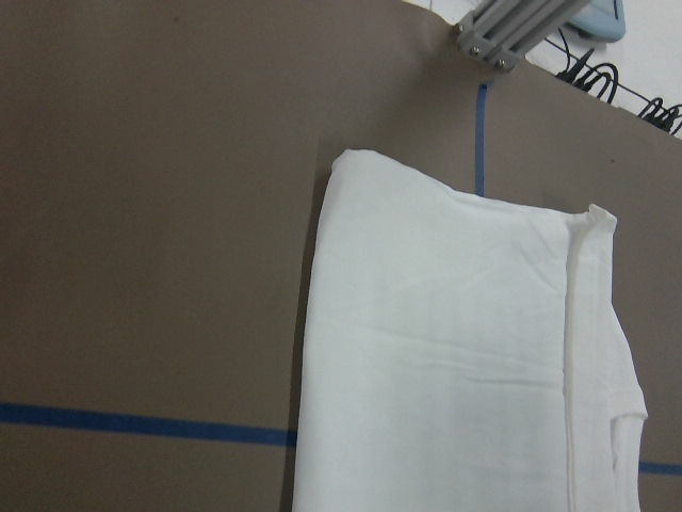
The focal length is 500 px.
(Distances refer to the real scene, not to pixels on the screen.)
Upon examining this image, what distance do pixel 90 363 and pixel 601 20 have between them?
32.58 inches

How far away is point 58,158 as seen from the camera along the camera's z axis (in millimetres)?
300

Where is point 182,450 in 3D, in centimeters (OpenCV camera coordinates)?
(-9.2, 11.1, 28.6)

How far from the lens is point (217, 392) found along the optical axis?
303mm

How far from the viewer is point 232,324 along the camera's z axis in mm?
319

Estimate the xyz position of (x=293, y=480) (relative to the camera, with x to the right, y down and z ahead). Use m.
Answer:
(-0.030, 0.138, 0.309)

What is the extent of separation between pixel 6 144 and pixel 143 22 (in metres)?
0.129

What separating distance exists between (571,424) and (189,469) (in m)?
0.308

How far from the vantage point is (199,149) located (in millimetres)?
341

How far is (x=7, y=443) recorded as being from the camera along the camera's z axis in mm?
252

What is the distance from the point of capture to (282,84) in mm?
386

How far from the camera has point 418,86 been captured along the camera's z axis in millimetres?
449

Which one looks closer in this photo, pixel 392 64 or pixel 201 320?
pixel 201 320

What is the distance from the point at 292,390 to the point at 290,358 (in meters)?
0.021

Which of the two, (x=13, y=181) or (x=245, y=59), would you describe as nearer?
(x=13, y=181)

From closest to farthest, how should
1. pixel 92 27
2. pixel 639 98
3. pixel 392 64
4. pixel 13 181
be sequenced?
pixel 13 181
pixel 92 27
pixel 392 64
pixel 639 98

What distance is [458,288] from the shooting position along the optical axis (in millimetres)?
402

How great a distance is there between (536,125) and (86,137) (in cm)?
41.5

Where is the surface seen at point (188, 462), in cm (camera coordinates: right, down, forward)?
(-8.8, 11.7, 28.6)

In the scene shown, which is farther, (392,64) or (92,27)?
(392,64)

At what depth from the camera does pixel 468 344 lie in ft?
1.284

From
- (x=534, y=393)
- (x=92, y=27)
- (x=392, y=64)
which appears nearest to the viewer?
(x=92, y=27)

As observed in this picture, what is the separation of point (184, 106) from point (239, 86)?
0.150ft
